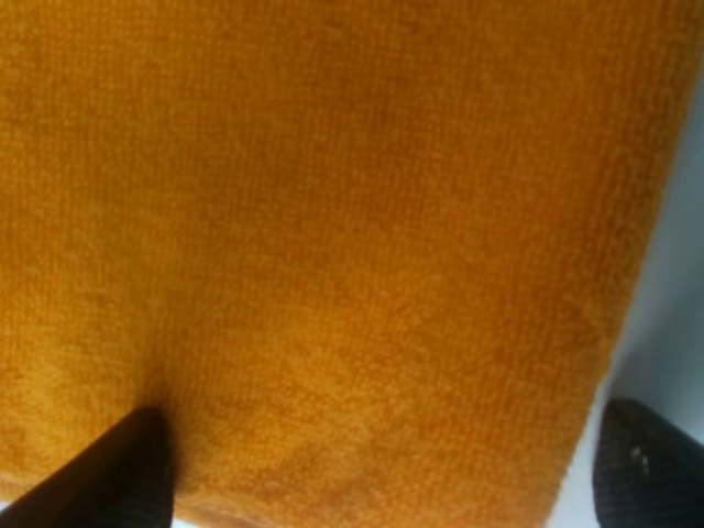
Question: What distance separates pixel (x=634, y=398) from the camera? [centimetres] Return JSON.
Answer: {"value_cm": 11.3}

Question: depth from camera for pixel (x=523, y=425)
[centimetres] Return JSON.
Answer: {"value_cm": 10.8}

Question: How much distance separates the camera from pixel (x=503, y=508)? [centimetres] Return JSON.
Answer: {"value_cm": 11.2}

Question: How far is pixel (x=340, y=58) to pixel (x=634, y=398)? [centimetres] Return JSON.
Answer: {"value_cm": 7.4}

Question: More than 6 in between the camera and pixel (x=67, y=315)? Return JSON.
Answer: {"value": false}

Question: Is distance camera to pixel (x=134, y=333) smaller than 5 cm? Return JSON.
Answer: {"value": false}

